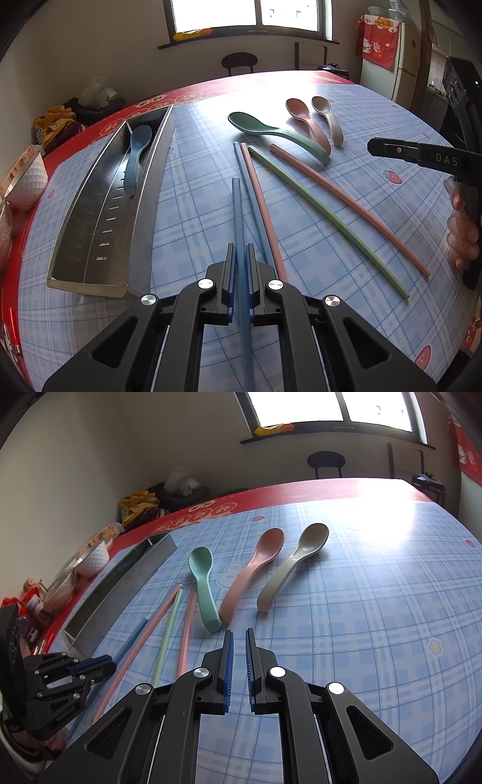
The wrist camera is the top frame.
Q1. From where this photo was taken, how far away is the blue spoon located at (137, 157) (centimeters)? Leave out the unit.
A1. 20

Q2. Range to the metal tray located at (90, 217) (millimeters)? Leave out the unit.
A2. 154

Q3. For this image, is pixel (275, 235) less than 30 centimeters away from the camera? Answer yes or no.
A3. yes

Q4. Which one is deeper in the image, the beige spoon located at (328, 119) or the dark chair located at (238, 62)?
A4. dark chair

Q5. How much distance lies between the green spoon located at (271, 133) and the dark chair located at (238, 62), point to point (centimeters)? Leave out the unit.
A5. 115

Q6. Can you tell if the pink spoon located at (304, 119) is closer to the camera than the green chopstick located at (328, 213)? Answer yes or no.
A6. no

